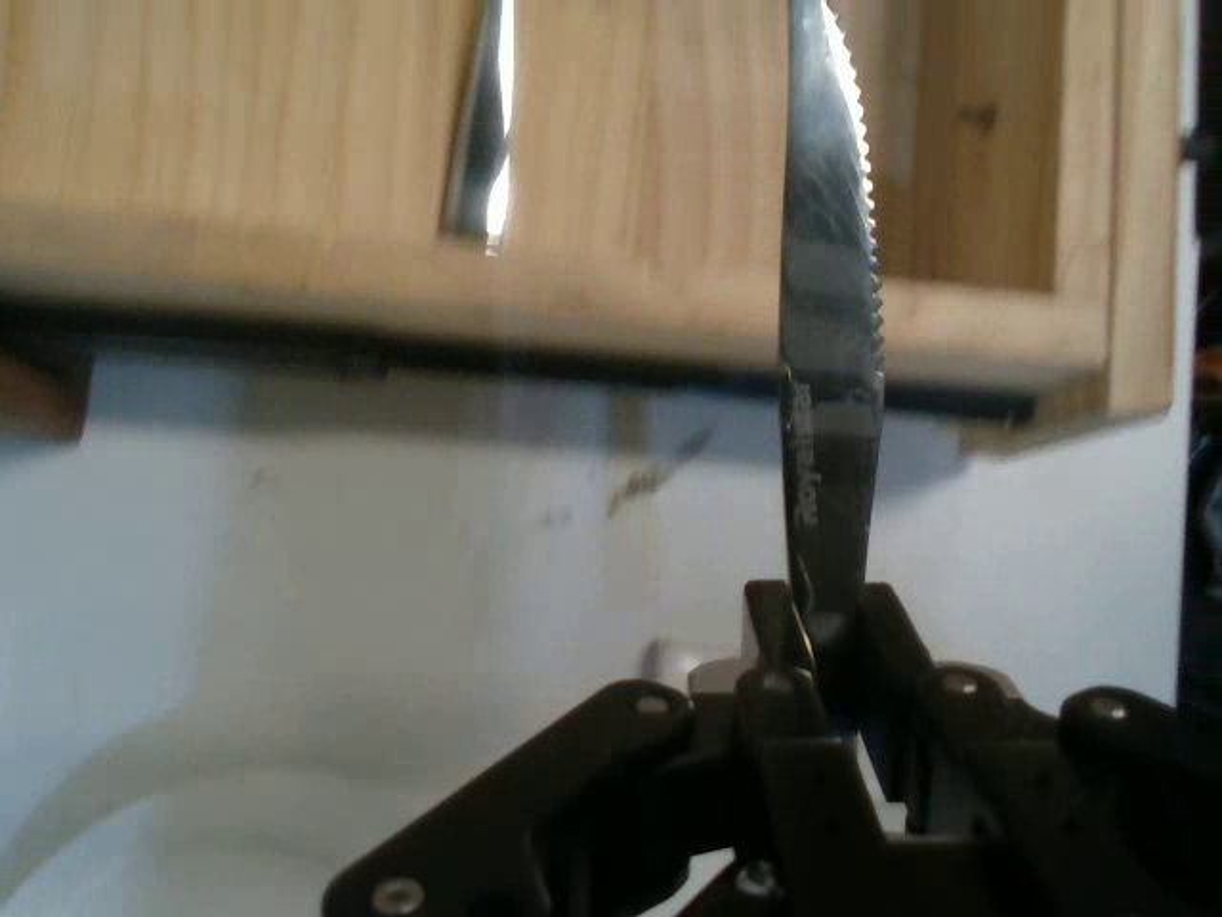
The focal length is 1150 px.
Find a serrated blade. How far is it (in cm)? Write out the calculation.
Position in the image: (829, 268)
Edge pixels: (781, 337), (879, 337)
Size in the image = 879 − 781 = 98 px
Real size ≈ 1.4 cm
Distance from the camera = focal length × real size ÷ size in the image = 1150 × 1.4 ÷ 98 = 16.4 cm
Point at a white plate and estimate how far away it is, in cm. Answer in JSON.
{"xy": [239, 845], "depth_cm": 36.0}
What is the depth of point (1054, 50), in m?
0.317
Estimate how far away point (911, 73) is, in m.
0.410
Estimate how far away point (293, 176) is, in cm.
37.4
